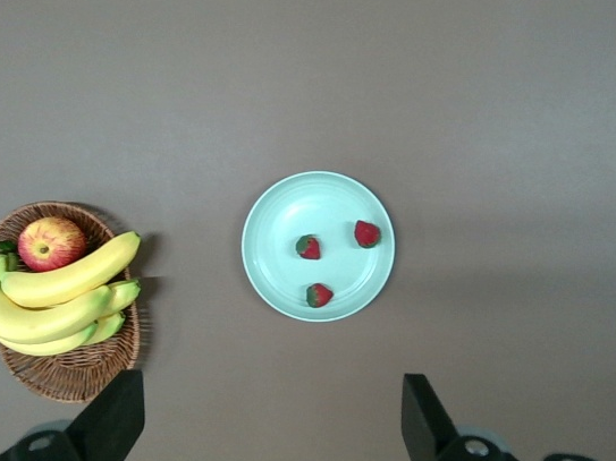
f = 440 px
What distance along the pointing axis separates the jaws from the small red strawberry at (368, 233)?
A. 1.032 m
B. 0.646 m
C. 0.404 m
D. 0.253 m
C
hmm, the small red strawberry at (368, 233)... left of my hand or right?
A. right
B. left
A
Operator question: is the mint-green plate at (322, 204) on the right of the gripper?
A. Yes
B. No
A
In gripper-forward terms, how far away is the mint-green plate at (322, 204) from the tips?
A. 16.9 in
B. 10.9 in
A
